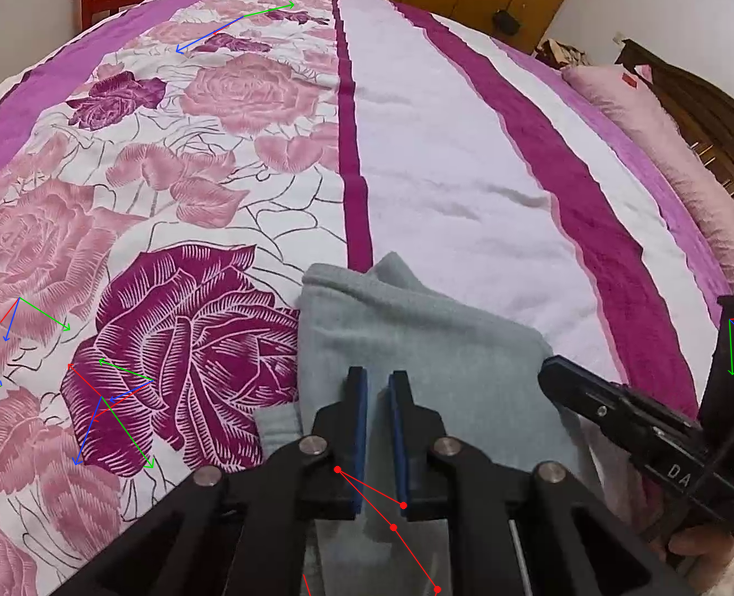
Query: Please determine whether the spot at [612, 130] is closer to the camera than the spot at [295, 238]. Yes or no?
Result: No.
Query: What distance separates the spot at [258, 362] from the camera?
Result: About 13.3 centimetres.
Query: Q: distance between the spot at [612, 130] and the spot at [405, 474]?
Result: About 124.2 centimetres.
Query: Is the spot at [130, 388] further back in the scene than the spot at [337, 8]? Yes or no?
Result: No.
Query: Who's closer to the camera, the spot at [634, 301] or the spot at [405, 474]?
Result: The spot at [405, 474].
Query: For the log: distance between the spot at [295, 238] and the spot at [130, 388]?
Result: About 11.1 centimetres.
